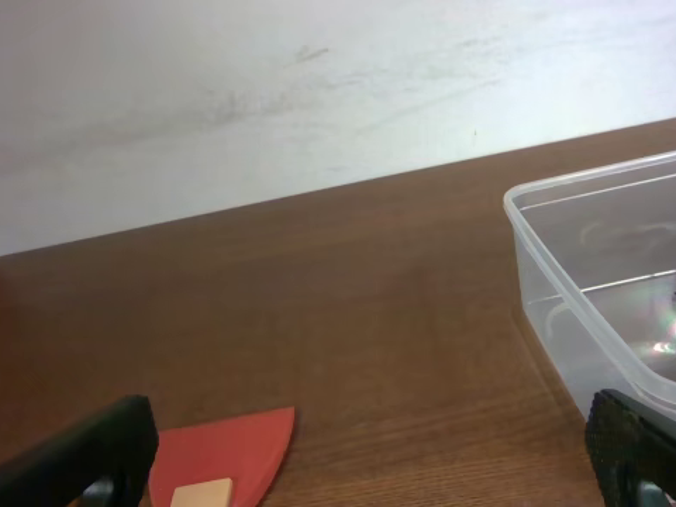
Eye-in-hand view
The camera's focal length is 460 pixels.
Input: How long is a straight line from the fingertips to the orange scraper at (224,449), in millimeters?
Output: 230
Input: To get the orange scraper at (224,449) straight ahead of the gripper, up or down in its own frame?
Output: down
